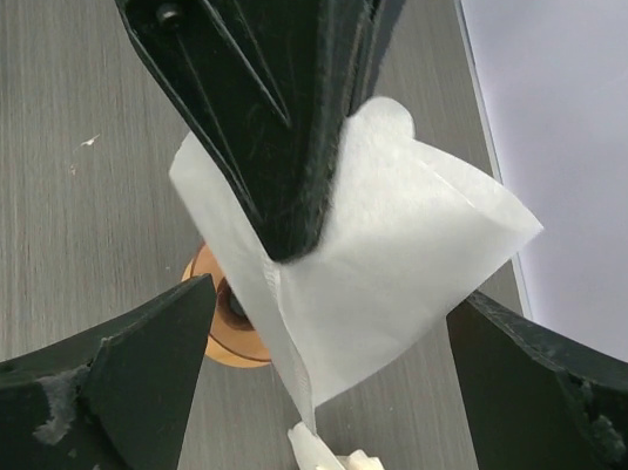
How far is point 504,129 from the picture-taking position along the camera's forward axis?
77.5cm

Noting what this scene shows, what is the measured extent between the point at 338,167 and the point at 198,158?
0.177 feet

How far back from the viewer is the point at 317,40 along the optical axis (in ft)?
0.349

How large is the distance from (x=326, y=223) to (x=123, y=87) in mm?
519

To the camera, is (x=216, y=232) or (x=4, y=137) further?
(x=4, y=137)

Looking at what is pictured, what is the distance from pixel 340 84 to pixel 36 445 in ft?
0.304

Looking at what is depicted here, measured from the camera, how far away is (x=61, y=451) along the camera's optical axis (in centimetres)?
7.0

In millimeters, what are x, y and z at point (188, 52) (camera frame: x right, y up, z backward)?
(-34, 49, -125)

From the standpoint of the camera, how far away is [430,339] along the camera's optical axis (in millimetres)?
636

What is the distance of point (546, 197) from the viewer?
0.703 metres

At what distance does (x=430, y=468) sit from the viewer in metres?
0.590

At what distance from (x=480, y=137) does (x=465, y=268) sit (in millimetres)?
713

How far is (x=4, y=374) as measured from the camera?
2.89 inches

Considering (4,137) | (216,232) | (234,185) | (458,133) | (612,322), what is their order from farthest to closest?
(458,133)
(612,322)
(4,137)
(216,232)
(234,185)

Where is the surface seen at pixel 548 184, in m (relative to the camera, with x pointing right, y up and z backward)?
(0.368, 0.079, -0.699)

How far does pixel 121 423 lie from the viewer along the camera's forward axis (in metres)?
0.089

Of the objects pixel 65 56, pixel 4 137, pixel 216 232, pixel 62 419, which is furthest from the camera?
pixel 65 56

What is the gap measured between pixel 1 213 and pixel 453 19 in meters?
0.759

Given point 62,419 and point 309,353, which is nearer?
point 62,419

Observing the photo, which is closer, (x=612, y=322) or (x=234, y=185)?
(x=234, y=185)

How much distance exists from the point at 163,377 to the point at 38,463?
0.044 metres

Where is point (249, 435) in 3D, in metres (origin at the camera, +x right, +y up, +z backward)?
(-0.072, -0.225, -0.517)

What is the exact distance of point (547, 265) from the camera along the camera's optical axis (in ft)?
2.320
